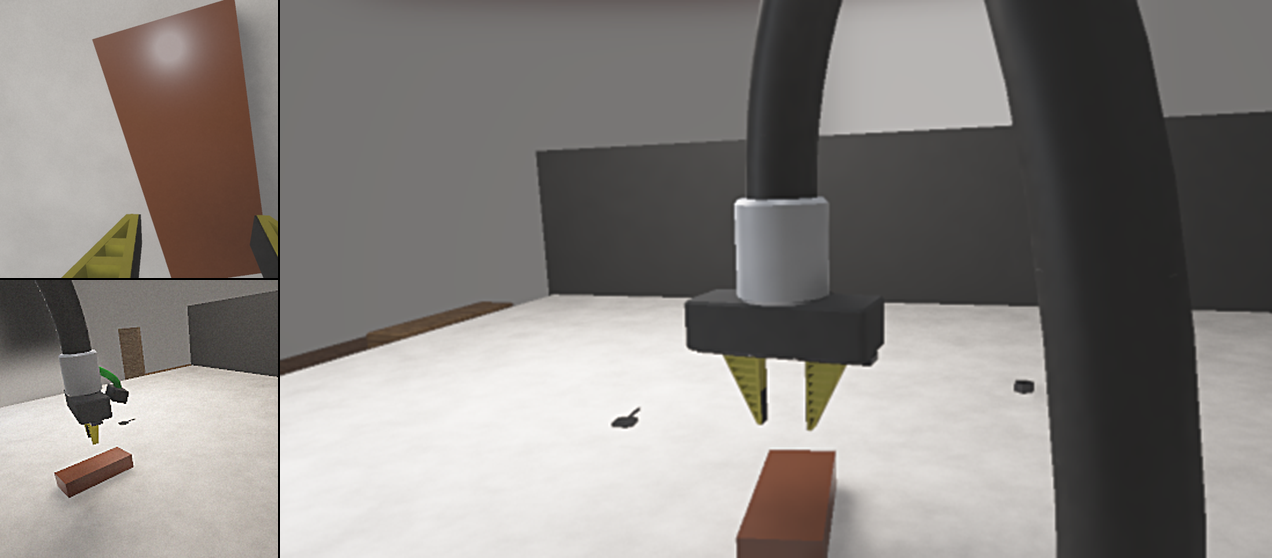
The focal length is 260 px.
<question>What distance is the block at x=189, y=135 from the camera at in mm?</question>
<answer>112</answer>
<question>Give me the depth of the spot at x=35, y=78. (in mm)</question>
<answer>138</answer>
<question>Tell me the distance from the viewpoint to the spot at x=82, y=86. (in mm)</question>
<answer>137</answer>
